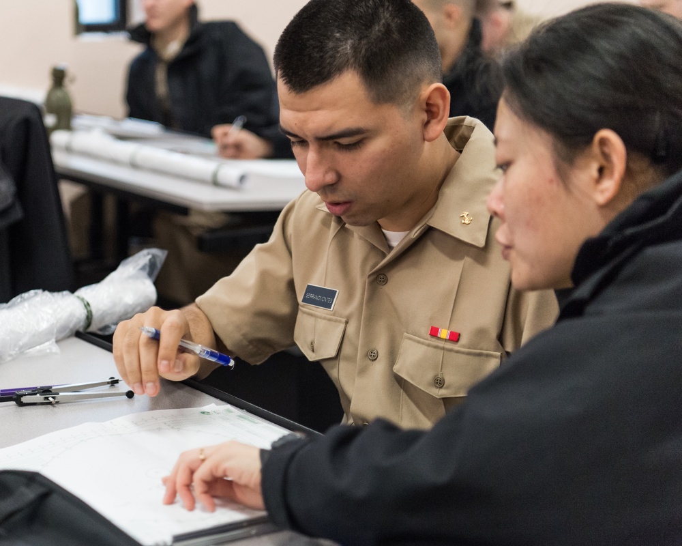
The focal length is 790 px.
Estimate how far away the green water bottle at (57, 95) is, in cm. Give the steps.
Opposite edges: (55, 66), (60, 129)
Actual size ≈ 24.0 cm
Size in the image = √((60 - 55)² + (129 - 66)²) = 63 px
Depth = focal length × actual size / size in the image = 790 × 24.0 / 63 = 301.0 cm
